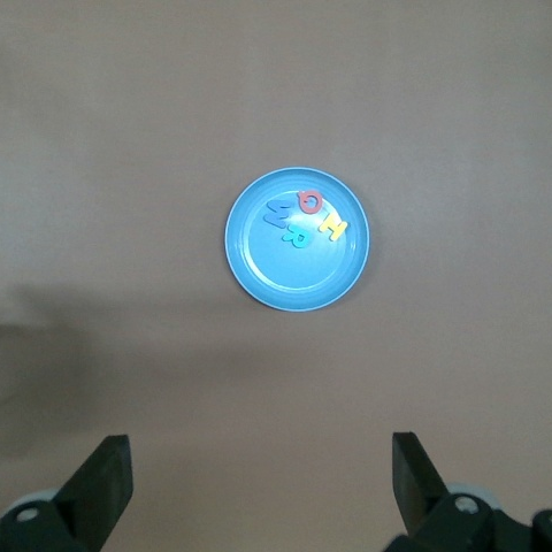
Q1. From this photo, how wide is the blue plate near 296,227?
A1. 19.7 centimeters.

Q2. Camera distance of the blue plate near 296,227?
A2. 62.7 centimeters.

